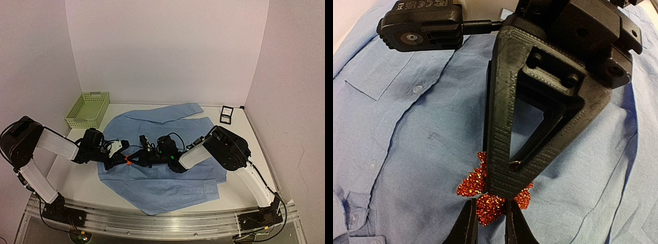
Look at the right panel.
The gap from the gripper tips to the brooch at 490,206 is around 0.3in.
